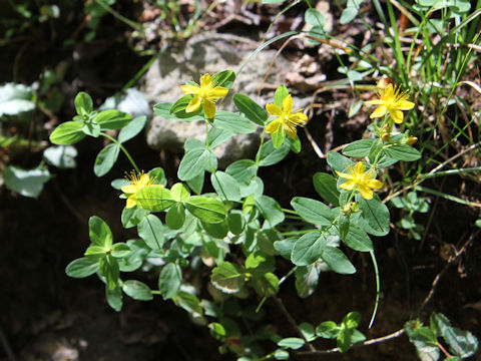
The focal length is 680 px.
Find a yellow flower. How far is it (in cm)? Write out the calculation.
Location: (204, 95)
Opposite edges: (185, 108), (227, 89)
Span in the image = sqrt((227 - 185)^2 + (108 - 89)^2) = 46 px
True span ≈ 1.8 cm
Depth = focal length * true span / span in the image = 680 * 1.8 / 46 = 26.6 cm
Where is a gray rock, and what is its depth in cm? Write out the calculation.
Location: (212, 62)
Opposite edges: (148, 126), (285, 58)
Span in the image = sqrt((285 - 148)^2 + (126 - 58)^2) = 153 px
True span ≈ 8.4 cm
Depth = focal length * true span / span in the image = 680 * 8.4 / 153 = 37.3 cm
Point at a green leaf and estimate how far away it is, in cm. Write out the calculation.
Location: (26, 179)
Opposite edges: (3, 177), (46, 182)
Span in the image = sqrt((46 - 3)^2 + (182 - 177)^2) = 43 px
True span ≈ 2.5 cm
Depth = focal length * true span / span in the image = 680 * 2.5 / 43 = 39.5 cm
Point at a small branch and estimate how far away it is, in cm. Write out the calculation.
Location: (355, 345)
Opposite edges: (297, 355), (403, 334)
Span in the image = sqrt((403 - 297)^2 + (355 - 334)^2) = 108 px
True span ≈ 5.1 cm
Depth = focal length * true span / span in the image = 680 * 5.1 / 108 = 32.1 cm
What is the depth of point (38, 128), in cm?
40.8
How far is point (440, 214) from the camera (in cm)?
33.3
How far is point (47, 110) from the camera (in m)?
0.406
